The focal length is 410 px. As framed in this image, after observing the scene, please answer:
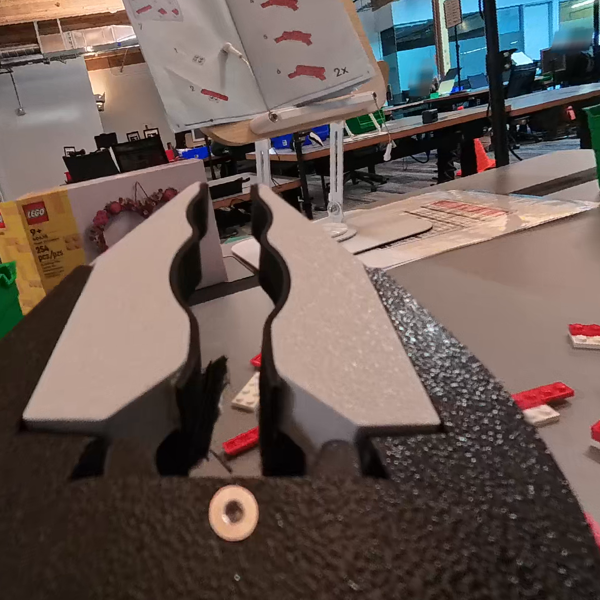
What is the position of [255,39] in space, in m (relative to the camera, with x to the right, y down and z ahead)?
(-0.050, -0.283, 0.397)

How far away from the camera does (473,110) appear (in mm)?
2157

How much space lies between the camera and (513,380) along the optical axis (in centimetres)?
26.4

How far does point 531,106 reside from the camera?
7.290 ft

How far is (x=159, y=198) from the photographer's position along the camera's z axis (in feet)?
1.292

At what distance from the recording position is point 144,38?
320mm

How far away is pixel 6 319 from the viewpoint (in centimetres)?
24.9

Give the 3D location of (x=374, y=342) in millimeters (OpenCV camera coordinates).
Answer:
(12, 7, 83)

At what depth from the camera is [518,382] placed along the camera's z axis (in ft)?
0.862

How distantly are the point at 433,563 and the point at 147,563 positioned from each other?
1.26 inches

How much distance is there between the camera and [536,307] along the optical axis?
13.05 inches

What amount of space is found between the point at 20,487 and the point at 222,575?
30mm

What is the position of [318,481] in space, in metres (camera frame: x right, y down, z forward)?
(0.001, 0.022, 0.059)

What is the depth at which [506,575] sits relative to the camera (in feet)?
0.183
